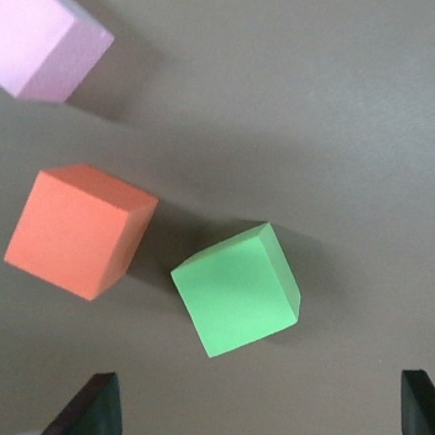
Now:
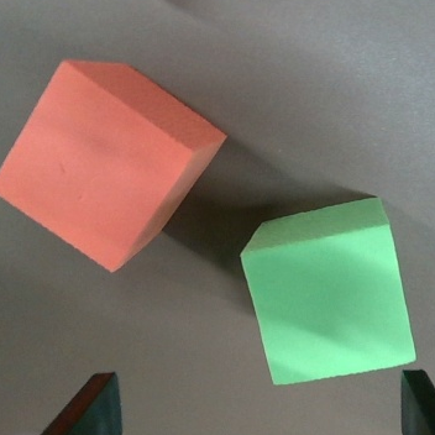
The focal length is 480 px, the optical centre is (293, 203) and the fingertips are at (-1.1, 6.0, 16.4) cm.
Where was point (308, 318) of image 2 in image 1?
[221, 306]
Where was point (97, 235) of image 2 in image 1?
[76, 277]
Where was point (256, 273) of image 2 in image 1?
[182, 283]
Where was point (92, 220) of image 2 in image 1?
[72, 267]
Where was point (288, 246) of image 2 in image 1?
[200, 261]
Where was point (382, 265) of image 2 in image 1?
[261, 261]
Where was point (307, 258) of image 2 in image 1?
[213, 267]
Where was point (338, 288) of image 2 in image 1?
[236, 283]
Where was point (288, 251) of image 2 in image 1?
[200, 264]
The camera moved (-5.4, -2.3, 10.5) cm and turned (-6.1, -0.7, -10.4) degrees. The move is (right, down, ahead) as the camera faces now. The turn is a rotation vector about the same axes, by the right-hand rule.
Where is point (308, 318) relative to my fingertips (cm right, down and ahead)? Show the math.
In image 1: (221, 306)
Lens distortion: small
With the camera's turn undone = (221, 306) rotated by (6.1, 0.7, 10.4) degrees = (215, 240)
Parallax in x = 215 - 308 = -93 px
Pixels from centre = 215 - 293 = -78 px
Depth = (focal length · move right - pixels from centre · move ahead) / parallax = (480 · (-5.4) - (-78) · 10.5) / (-93) = (-2592 - (-819)) / (-93) = -1773 / (-93) = 19.1 cm
Right of the camera = (x - centre x) · depth / focal length = (308 - 293) · 19.1 / 480 = 0.6 cm
Down from the camera = (y - centre y) · depth / focal length = (318 - 203) · 19.1 / 480 = 4.6 cm
Offset = (right, down, depth) - fingertips = (0.6, 4.6, 19.1) - (-1.1, 6.0, 16.4) = (1.7, -1.4, 2.7) cm
Would the fingertips close on that exact spot? no
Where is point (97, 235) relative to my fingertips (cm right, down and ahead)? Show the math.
In image 1: (76, 277)
Lens distortion: small
With the camera's turn undone = (76, 277) rotated by (6.1, 0.7, 10.4) degrees = (79, 186)
Parallax in y = 186 - 235 = -49 px
Pixels from centre = 186 - 203 = -17 px
Depth = (focal length · move down - pixels from centre · move ahead) / parallax = (480 · (-2.3) - (-17) · 10.5) / (-49) = (-1104 - (-178.5)) / (-49) = -925.5 / (-49) = 18.9 cm
Right of the camera = (x - centre x) · depth / focal length = (97 - 293) · 18.9 / 480 = -7.7 cm
Down from the camera = (y - centre y) · depth / focal length = (235 - 203) · 18.9 / 480 = 1.3 cm
Offset = (right, down, depth) - fingertips = (-7.7, 1.3, 18.9) - (-1.1, 6.0, 16.4) = (-6.6, -4.7, 2.5) cm
Would the fingertips close on that exact spot? no
